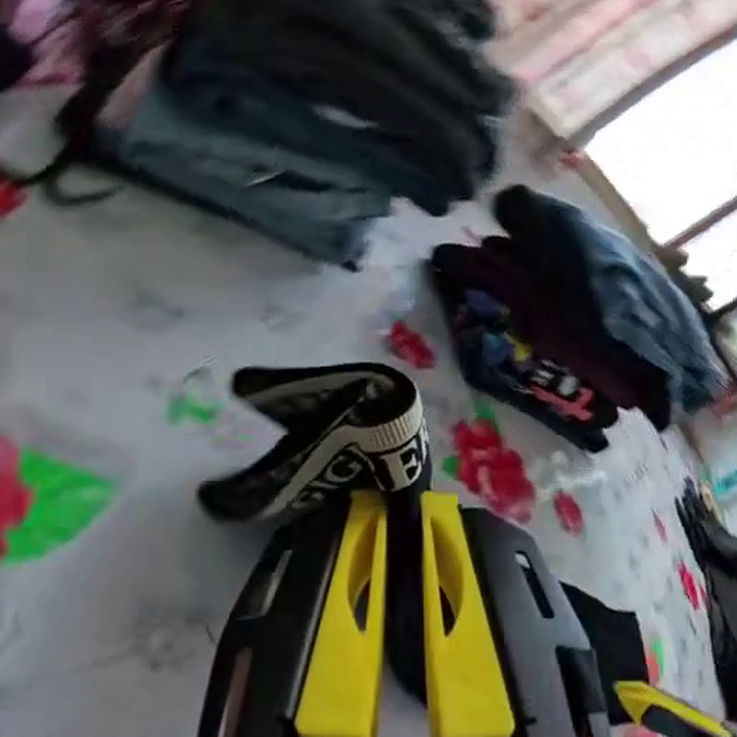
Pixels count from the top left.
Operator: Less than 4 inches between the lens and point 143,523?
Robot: nope
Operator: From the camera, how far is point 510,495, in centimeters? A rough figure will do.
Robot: around 41 centimeters
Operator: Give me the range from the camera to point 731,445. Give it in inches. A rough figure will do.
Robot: around 63 inches
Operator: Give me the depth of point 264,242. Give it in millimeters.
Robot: around 432 millimeters
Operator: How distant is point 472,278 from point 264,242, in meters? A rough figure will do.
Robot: around 0.28 meters
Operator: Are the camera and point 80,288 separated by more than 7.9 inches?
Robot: yep
